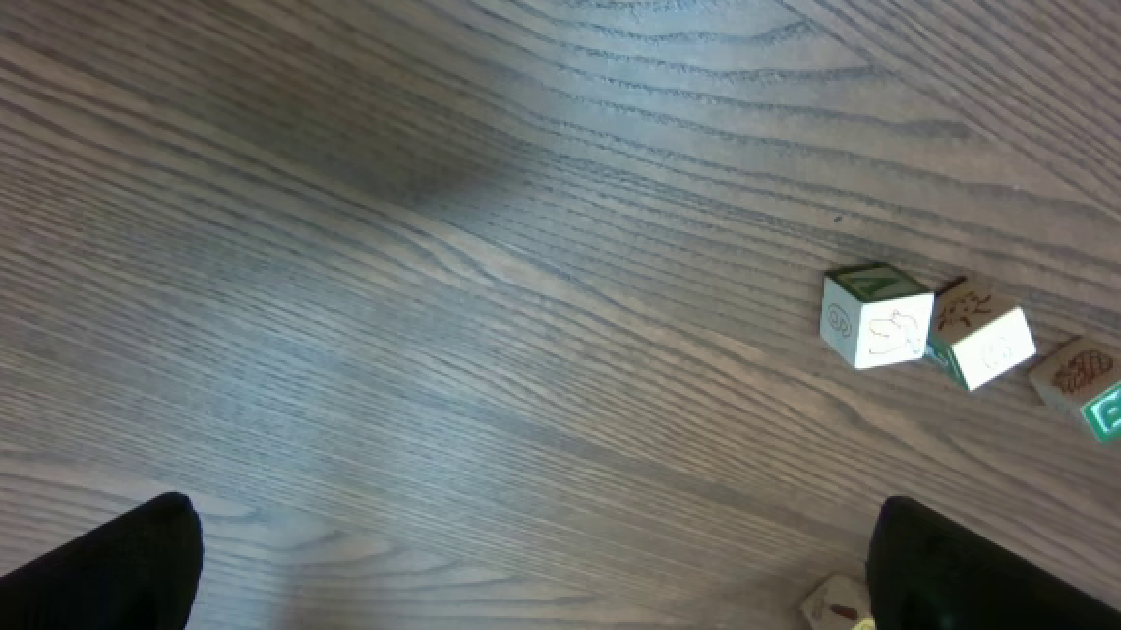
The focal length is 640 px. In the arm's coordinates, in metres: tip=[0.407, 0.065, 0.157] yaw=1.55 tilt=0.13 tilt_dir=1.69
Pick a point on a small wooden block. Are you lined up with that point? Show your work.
Small wooden block: pixel (980, 329)
Spot straight below the gripper: (471, 211)
Error right in the picture ≈ 0.203 m
Error up in the picture ≈ -0.046 m
Picture right, in the arm's axes = (cos(yaw), sin(yaw)) = (cos(1.55), sin(1.55)) = (0.021, 1.000)
Picture up, in the arm's axes = (-sin(yaw), cos(yaw)) = (-1.000, 0.021)
Move = error right × picture right + error up × picture up = 0.203 × (0.021, 1.000) + (-0.046) × (-1.000, 0.021) = (0.050, 0.202) m
Goal = tip + move = (0.407, 0.065) + (0.050, 0.202) = (0.457, 0.267) m
Length of the move = √(0.050² + 0.202²) = 0.208 m
Lined up (within 0.02 m)? 0.208 ≥ 0.02, so no
